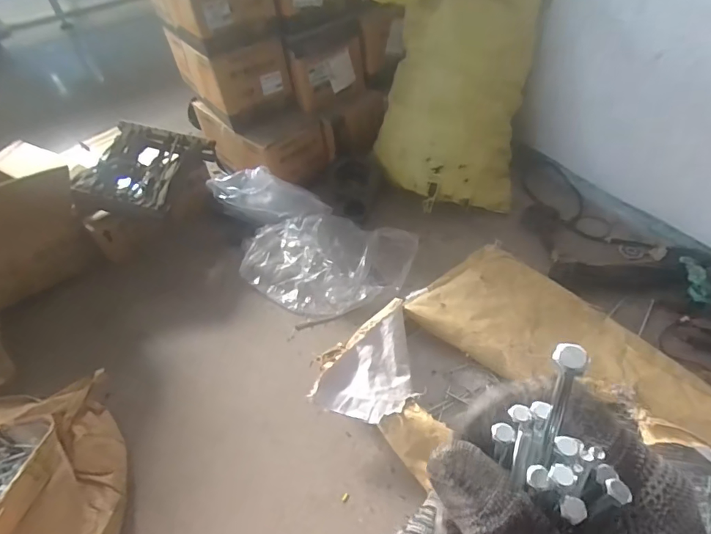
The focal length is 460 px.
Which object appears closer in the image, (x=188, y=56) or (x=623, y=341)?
(x=623, y=341)

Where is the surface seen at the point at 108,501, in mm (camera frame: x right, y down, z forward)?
(-414, 393, 766)

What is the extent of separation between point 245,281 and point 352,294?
0.262 meters

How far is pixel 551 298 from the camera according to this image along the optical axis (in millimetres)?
917

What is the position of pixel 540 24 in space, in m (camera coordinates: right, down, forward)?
(0.440, -0.577, 1.088)

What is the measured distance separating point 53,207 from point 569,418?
1.210 meters

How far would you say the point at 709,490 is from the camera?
72.1 cm

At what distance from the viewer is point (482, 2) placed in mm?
995

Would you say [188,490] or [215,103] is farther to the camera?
[215,103]

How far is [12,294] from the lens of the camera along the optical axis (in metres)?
1.045

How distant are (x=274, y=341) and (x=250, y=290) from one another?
0.158 m

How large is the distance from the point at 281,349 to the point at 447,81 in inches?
28.74

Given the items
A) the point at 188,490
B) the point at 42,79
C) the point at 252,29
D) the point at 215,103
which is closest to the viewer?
the point at 188,490

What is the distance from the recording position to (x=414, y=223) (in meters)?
1.201

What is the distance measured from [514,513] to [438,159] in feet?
3.492

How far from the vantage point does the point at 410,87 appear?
1.153 meters

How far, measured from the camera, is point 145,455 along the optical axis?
844 millimetres

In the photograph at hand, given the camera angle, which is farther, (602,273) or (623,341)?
(602,273)

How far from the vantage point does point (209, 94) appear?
124.1cm

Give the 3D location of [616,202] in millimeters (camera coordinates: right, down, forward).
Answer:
(672, -166, 1180)

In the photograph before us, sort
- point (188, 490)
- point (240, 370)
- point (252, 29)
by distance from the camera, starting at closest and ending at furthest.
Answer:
1. point (188, 490)
2. point (240, 370)
3. point (252, 29)

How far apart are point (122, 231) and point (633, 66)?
126.7 cm

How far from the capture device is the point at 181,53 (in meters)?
1.270
